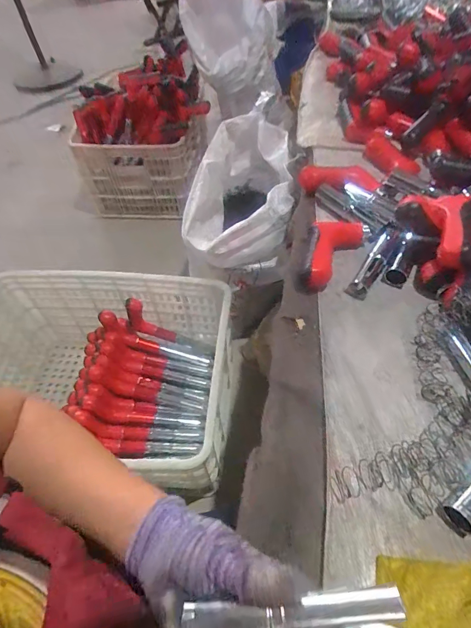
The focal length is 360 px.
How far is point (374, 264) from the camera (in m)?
0.481
